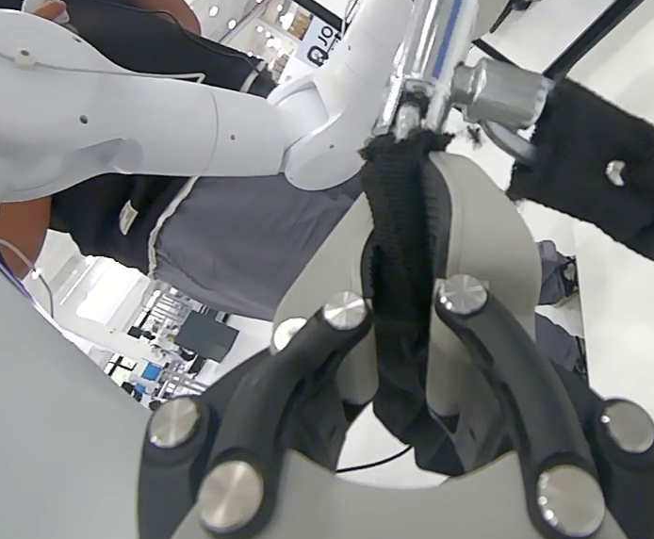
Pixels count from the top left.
- Need depth of the shiny metal cylinder seen at (435,27) from the camera.
- 11.7 centimetres or so.
- What is the distance between the camera and the surface at (589,57)?
- About 57.8 centimetres from the camera.
- How far away does the surface at (502,442) sit from the point where this was shot?
- Its depth is about 7.1 centimetres.
- Where along the depth axis is the surface at (11,440), counting from the camera?
- Its depth is about 26.7 centimetres.
- Give the 3D distance separating the shiny metal cylinder seen at (435,27) and the surface at (589,57).
- My estimate is 63.3 centimetres.
- Tell me the distance from the camera to the surface at (165,147).
- 40.2 centimetres, roughly.
